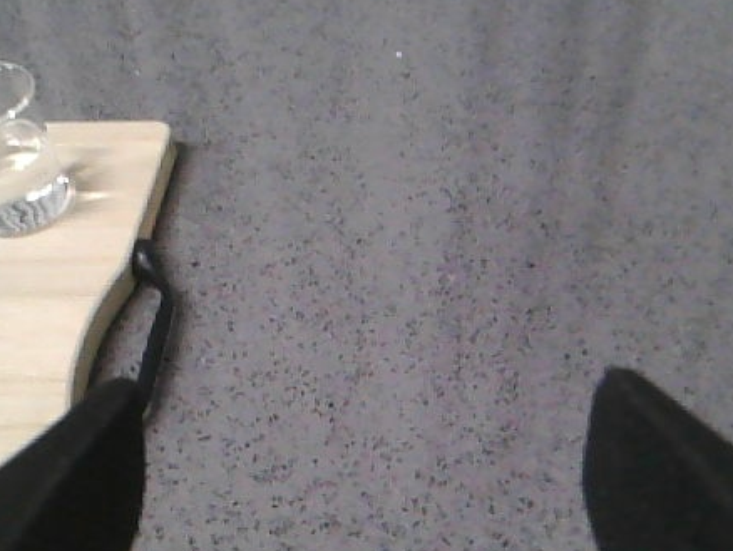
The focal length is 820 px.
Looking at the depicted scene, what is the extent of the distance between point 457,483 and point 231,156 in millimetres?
210

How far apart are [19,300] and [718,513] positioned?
30.7 centimetres

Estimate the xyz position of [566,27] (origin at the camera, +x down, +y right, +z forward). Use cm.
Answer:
(-15.1, 12.2, 48.9)

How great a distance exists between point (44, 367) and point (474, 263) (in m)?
0.178

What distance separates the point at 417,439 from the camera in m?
0.301

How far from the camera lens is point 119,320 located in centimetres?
34.6

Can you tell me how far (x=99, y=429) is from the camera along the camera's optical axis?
0.318 feet

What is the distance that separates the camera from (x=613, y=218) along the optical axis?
1.224 ft

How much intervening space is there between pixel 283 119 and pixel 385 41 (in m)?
0.095

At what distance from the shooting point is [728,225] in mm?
367

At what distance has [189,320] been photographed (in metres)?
0.344

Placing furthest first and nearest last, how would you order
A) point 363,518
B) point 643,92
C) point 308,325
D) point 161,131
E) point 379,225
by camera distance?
point 643,92 > point 161,131 > point 379,225 > point 308,325 > point 363,518

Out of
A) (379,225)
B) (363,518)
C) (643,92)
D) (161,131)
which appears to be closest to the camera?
(363,518)

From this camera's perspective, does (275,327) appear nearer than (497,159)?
Yes

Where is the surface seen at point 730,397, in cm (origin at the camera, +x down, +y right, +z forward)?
(4.5, 13.4, 30.7)

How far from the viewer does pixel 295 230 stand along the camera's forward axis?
14.88 inches

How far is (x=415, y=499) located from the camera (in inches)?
11.25

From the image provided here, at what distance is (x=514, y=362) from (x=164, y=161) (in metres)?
0.193

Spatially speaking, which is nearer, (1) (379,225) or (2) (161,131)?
(1) (379,225)

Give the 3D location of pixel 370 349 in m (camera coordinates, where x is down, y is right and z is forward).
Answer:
(0.029, 0.002, 0.330)

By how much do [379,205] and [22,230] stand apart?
0.517 ft

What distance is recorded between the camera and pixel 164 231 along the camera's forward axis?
15.01 inches

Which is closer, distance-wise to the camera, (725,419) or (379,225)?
(725,419)
